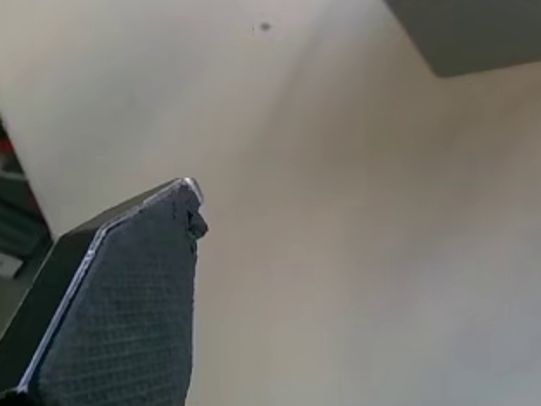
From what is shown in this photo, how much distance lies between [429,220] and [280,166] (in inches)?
2.13

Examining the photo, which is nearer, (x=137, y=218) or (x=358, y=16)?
(x=137, y=218)

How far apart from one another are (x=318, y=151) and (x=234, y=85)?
0.172ft

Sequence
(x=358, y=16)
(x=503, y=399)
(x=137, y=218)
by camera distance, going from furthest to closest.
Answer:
(x=358, y=16) → (x=503, y=399) → (x=137, y=218)

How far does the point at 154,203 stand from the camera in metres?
0.100

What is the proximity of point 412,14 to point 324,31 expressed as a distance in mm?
63

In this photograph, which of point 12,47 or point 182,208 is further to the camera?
point 12,47

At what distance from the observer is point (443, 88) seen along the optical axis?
8.11 inches

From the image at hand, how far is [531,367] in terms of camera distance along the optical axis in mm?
156

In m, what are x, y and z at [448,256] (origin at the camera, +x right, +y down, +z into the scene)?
(0.047, 0.014, 0.178)

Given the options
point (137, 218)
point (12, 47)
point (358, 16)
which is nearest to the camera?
point (137, 218)

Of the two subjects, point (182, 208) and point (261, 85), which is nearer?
point (182, 208)

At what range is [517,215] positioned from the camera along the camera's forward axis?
0.175m

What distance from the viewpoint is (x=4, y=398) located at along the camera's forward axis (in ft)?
0.226

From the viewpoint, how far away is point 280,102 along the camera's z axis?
0.233 metres

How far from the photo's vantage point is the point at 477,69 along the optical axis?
202 millimetres

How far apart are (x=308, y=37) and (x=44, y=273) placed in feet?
0.593

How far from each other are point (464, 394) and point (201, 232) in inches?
3.27

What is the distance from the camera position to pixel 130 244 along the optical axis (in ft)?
0.296

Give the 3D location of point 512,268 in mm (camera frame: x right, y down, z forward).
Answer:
(61, 17, 169)

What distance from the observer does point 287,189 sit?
21.2 centimetres

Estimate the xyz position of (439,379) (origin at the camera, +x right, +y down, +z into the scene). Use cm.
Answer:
(4.1, 4.2, 16.4)
